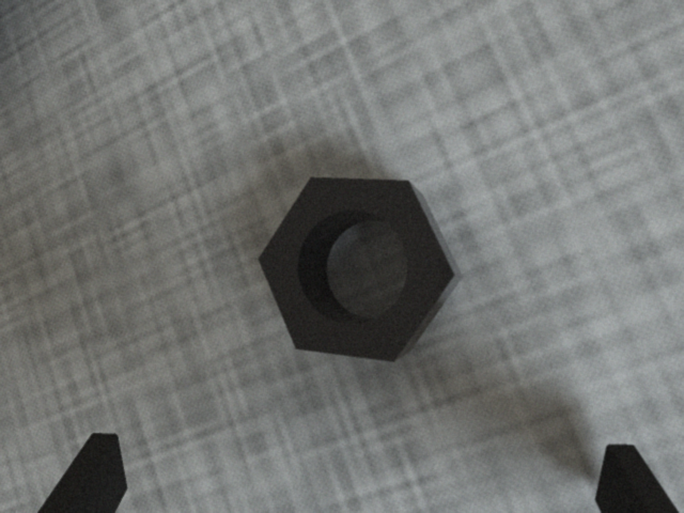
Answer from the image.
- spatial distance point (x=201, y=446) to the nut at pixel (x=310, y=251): 5.4 centimeters
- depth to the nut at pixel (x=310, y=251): 10.8 centimeters
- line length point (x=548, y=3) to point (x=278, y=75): 5.8 centimeters
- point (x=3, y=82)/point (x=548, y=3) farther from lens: point (x=3, y=82)
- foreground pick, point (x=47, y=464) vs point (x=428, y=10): point (x=428, y=10)
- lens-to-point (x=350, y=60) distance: 12.0 centimeters
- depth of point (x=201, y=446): 12.6 centimeters
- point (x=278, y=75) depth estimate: 12.5 centimeters
